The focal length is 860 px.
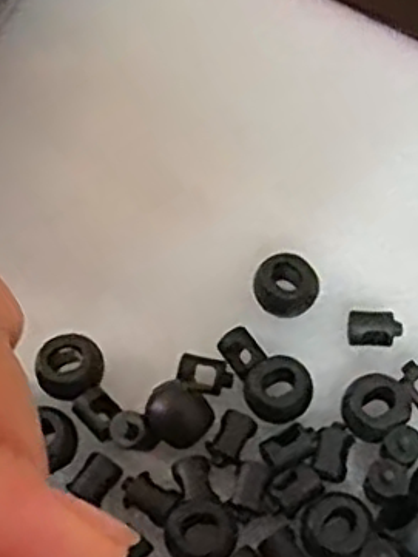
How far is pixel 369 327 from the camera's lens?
23.5 centimetres

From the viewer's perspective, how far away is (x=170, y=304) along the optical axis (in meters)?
0.251

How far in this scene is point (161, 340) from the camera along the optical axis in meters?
0.246

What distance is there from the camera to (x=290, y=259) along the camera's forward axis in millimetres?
239

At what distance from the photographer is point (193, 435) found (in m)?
0.220

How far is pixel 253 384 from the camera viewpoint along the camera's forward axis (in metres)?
0.225

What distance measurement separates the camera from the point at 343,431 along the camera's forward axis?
22.0 cm

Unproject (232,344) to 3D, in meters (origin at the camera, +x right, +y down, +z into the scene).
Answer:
(0.006, 0.018, 0.233)

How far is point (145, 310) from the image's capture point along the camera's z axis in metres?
0.251

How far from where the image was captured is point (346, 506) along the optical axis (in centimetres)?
20.6
